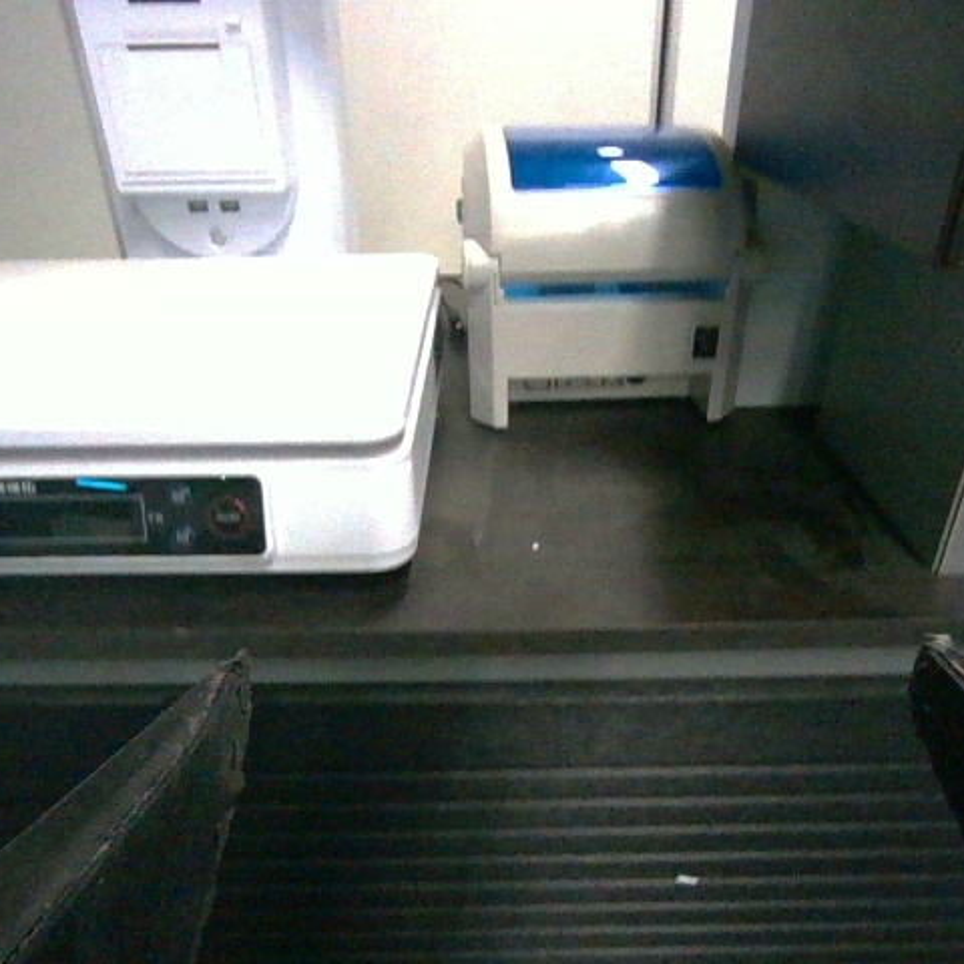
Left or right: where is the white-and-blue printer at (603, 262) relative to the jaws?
Right

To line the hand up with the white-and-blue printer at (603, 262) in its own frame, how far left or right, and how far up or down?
Right: 1.9 in / down: 1.9 in

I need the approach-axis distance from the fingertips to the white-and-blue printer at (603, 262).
Around 16.0 in

